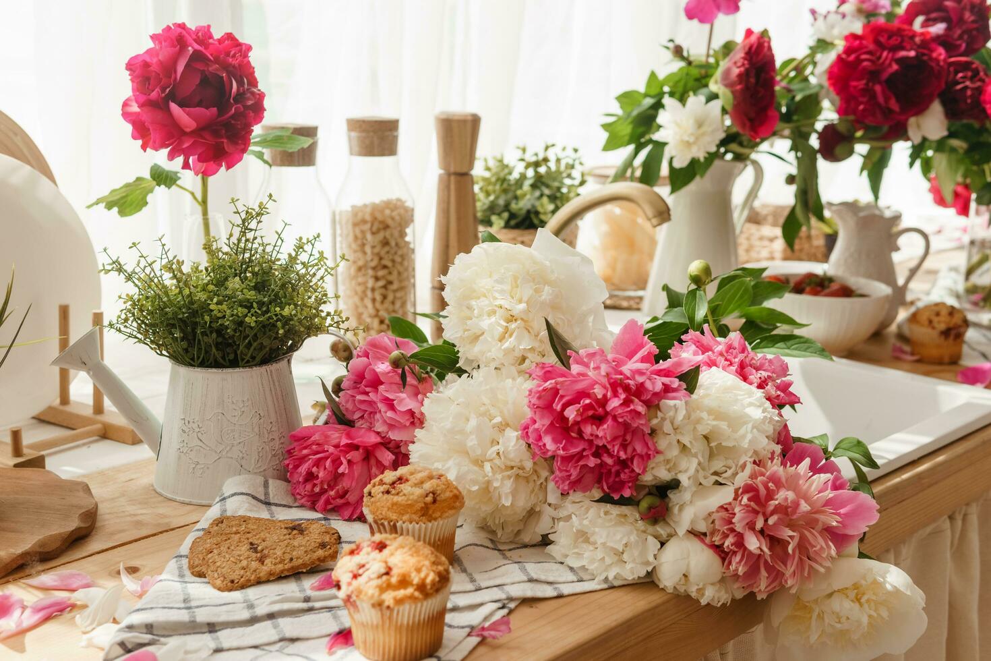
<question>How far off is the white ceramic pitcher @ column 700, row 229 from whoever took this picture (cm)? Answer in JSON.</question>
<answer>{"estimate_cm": 190}</answer>
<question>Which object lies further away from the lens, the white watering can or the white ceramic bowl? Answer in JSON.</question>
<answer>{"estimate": "white ceramic bowl"}</answer>
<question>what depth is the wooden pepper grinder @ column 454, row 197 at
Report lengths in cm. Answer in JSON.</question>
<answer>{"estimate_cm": 175}</answer>
